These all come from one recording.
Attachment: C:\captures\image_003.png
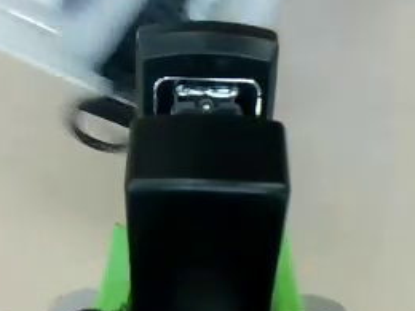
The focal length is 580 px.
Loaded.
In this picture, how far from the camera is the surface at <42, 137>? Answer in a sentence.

That's 325 millimetres.

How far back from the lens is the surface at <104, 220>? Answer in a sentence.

It's roughly 339 millimetres from the lens.

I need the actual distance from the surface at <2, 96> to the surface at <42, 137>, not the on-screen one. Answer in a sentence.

I'd say 33 millimetres.

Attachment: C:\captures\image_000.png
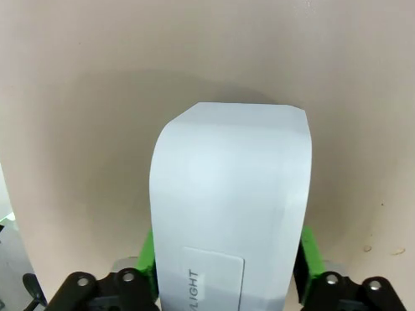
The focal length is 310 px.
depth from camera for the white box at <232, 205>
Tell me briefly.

83 millimetres.

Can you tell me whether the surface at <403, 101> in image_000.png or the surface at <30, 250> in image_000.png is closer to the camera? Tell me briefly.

Looks like the surface at <403, 101> in image_000.png.

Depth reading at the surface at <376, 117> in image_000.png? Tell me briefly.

About 121 millimetres.

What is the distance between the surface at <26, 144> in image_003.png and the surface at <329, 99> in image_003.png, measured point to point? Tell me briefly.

180 millimetres

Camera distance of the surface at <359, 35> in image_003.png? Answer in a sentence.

The surface at <359, 35> in image_003.png sits about 331 millimetres away.

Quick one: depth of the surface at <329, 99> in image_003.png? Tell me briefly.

339 millimetres.

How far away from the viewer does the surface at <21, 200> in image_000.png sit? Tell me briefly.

222 millimetres, roughly.

